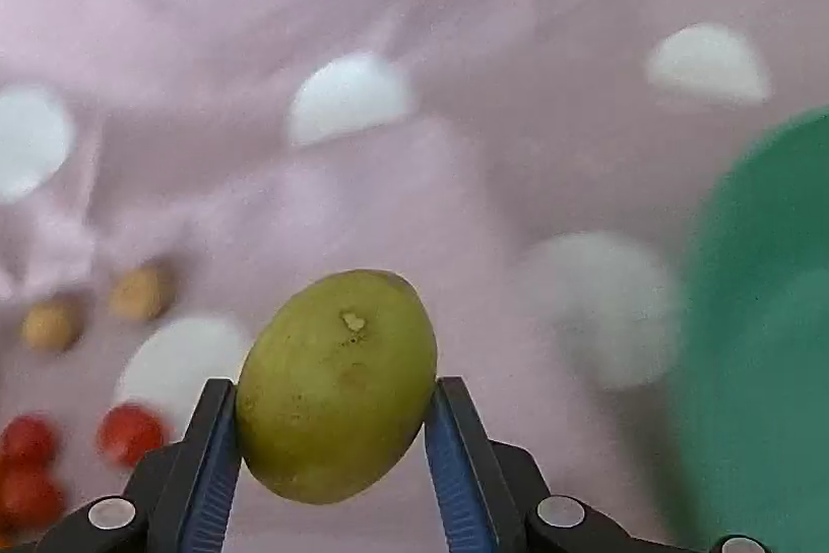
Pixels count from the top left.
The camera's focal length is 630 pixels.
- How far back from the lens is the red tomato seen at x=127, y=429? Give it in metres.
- It's roughly 0.238 metres from the lens.
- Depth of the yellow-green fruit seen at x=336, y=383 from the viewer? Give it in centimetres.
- Roughly 10.3 centimetres.
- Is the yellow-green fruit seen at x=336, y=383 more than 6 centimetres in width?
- No
